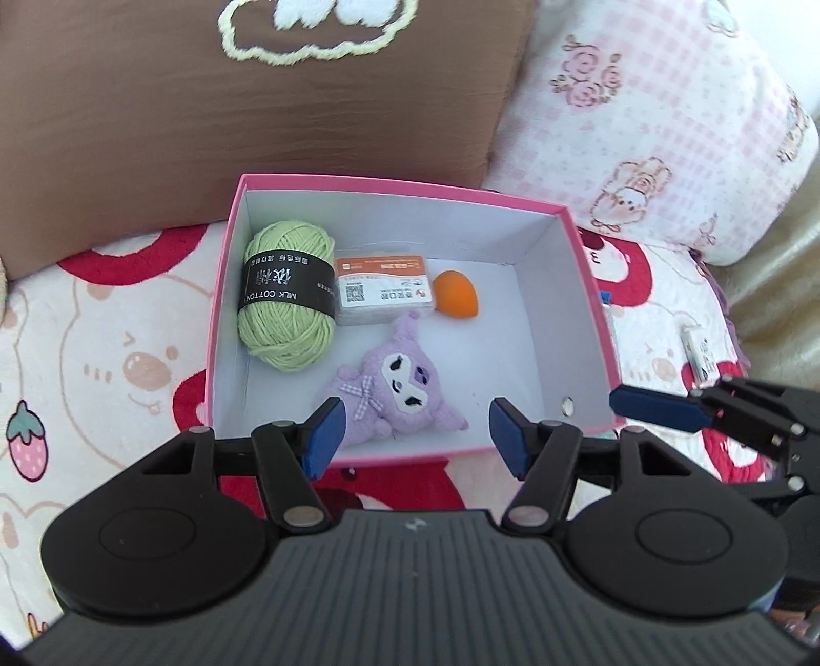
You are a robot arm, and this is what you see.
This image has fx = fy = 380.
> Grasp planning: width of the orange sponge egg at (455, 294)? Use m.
0.041 metres, roughly.
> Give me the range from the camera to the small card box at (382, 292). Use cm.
32.3 centimetres.
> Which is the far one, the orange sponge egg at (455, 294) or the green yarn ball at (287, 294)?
That would be the orange sponge egg.
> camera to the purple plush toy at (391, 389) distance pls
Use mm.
About 285 millimetres.
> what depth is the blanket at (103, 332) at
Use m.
Around 0.271 metres.
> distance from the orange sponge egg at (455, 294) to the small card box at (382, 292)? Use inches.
Approximately 2.6 inches.
